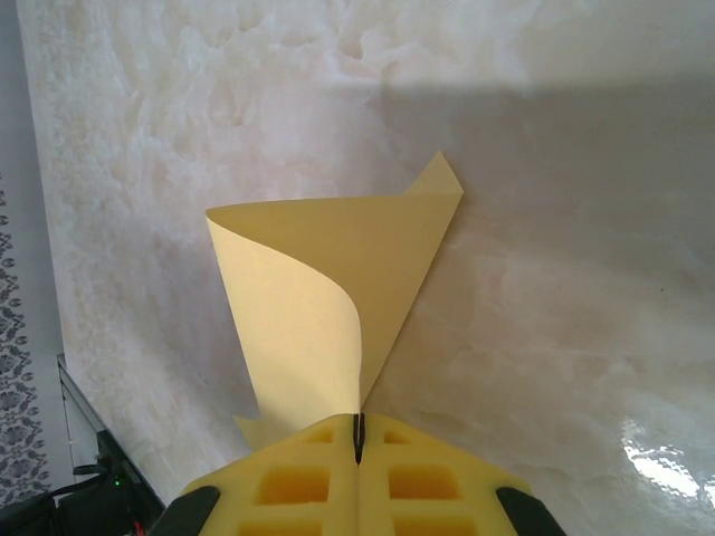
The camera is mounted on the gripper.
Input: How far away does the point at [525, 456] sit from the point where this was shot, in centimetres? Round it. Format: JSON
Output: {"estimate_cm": 14}
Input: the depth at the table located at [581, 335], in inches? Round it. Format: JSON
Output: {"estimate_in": 5}
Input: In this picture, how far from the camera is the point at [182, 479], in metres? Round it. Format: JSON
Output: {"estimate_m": 0.37}
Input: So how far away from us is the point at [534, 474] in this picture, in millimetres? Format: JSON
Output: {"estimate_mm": 141}
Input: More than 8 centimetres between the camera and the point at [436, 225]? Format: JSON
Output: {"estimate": true}
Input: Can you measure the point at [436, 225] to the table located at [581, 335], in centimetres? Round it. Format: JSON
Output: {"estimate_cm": 5}
